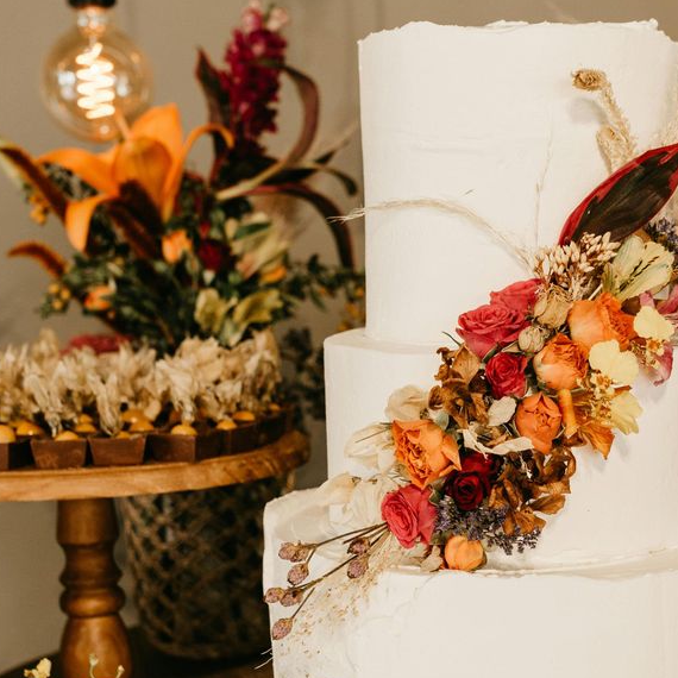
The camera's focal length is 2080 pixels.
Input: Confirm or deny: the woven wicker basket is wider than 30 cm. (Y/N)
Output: N
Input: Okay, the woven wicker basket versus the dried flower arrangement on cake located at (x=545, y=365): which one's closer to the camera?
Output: the dried flower arrangement on cake
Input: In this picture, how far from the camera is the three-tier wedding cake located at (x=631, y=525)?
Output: 108.2 cm
